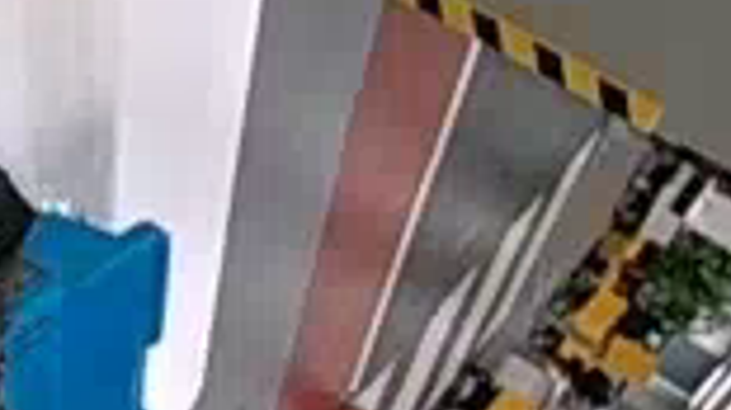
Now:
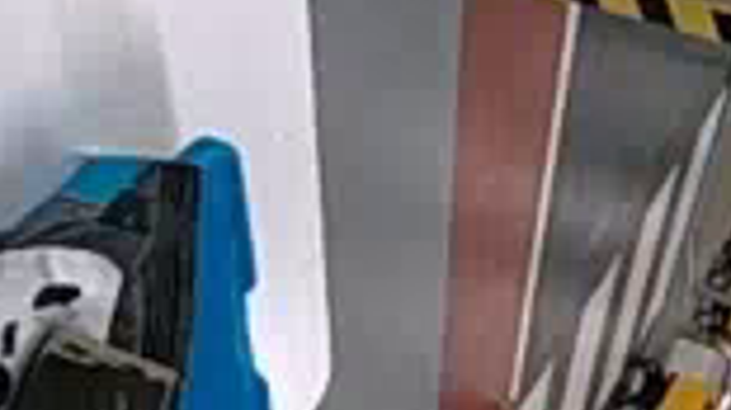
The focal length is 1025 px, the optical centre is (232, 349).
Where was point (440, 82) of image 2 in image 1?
[343, 86]
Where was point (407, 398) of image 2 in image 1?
[255, 376]
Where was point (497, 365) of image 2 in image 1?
[343, 357]
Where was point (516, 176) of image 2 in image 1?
[396, 181]
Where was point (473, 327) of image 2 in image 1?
[329, 318]
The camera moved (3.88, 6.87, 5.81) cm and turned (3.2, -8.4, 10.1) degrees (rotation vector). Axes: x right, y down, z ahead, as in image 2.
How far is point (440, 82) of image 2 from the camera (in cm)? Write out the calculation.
In image 1: (343, 86)
Lens distortion: small
Without the rotation = (343, 86) rotated by (-3.2, 8.4, -10.1) degrees = (451, 112)
Parallax in y = 112 - 82 = 30 px
Pixels from centre = 112 - 349 = -237 px
Depth = (focal length * move down - pixels from centre * move ahead) / parallax = (1025 * 6.87 - (-237) * 5.81) / 30 = (7041.75 - (-1376.97)) / 30 = 8418.72 / 30 = 280.6 cm
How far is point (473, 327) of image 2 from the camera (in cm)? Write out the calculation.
In image 1: (329, 318)
Lens distortion: small
Without the rotation = (329, 318) rotated by (-3.2, 8.4, -10.1) degrees = (481, 345)
Parallax in y = 345 - 327 = 18 px
Pixels from centre = 345 - 349 = -4 px
Depth = (focal length * move down - pixels from centre * move ahead) / parallax = (1025 * 6.87 - (-4) * 5.81) / 18 = (7041.75 - (-23.24)) / 18 = 7064.99 / 18 = 392.5 cm
